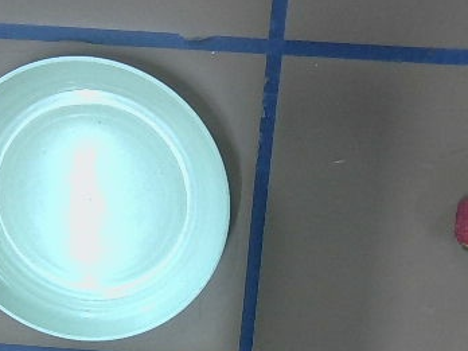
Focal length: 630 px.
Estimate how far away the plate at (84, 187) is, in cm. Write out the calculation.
True size ≈ 19.5 cm
Edge pixels: (84, 57), (84, 339)
Apparent size = 339 − 57 = 282 px
Depth = focal length × true size ÷ apparent size = 630 × 19.5 ÷ 282 = 43.6 cm
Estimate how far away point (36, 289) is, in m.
0.456
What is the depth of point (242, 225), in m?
0.448
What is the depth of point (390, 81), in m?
0.414
